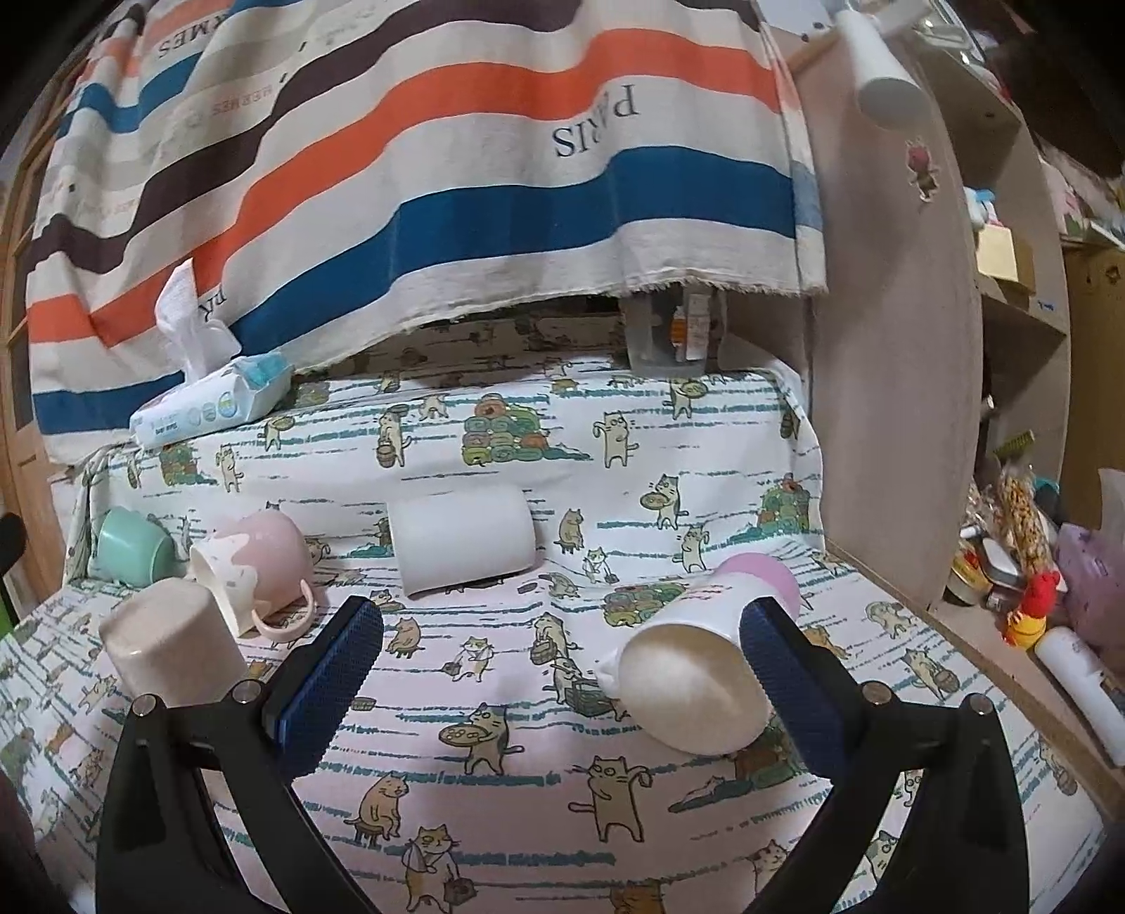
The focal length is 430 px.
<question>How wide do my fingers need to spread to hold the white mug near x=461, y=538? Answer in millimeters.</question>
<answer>I'd say 71 millimeters.</answer>
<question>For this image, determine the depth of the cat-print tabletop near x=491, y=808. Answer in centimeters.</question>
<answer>14.9 centimeters or so.</answer>
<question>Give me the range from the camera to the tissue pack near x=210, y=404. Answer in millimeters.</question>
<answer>That's 331 millimeters.</answer>
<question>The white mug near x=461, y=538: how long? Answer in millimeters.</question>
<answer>My estimate is 109 millimeters.</answer>
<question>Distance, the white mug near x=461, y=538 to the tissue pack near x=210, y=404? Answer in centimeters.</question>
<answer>roughly 30.9 centimeters</answer>
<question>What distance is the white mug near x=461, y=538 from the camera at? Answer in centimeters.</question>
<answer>Looks like 31.7 centimeters.</answer>
